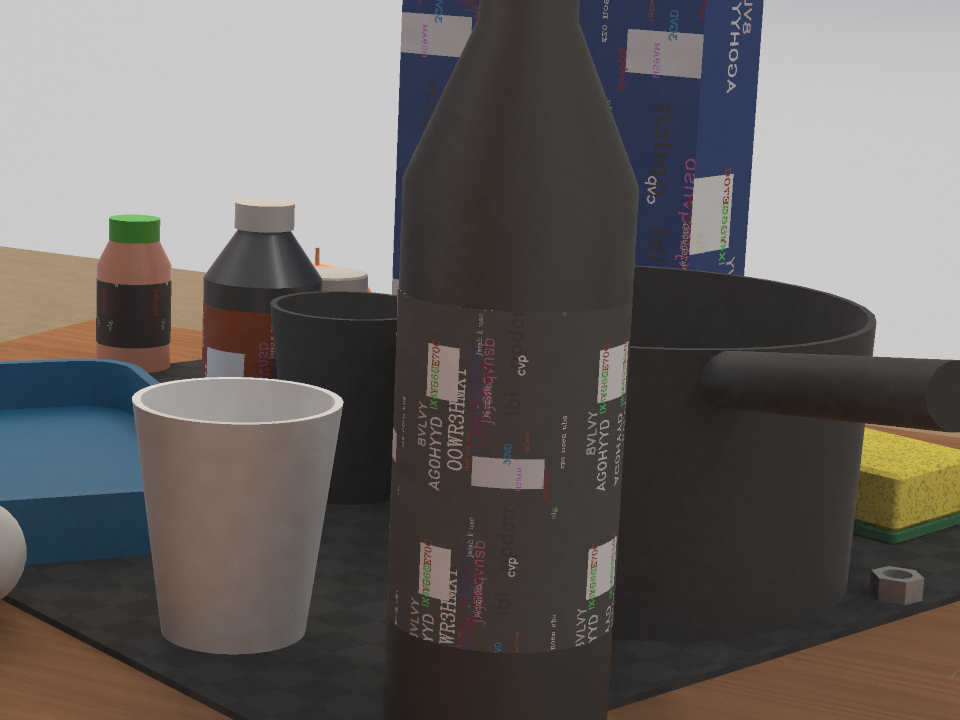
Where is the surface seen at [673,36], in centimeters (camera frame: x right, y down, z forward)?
(9.7, -16.3, 103.4)

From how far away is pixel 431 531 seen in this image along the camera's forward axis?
25.75 inches

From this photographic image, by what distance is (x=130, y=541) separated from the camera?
2.838 ft

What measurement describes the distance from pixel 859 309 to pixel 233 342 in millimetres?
320

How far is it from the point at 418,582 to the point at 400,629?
2.1 cm

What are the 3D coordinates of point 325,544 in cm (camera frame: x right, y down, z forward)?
(-6.7, 8.0, 89.6)

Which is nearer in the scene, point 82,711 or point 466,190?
point 466,190

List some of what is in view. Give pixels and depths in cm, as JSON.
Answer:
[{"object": "nut", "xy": [896, 585], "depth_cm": 84.7}, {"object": "cup", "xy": [235, 506], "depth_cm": 73.7}]

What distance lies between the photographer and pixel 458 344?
25.10 inches

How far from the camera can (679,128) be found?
1039mm

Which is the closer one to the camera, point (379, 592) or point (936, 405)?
point (936, 405)

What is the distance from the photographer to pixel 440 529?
65.2cm

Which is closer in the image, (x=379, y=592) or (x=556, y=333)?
(x=556, y=333)

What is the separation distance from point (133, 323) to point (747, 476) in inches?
20.80

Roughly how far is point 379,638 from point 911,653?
0.207 metres

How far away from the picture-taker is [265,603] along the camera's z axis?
0.753m

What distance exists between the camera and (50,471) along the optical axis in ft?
3.223

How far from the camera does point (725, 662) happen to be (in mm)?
771
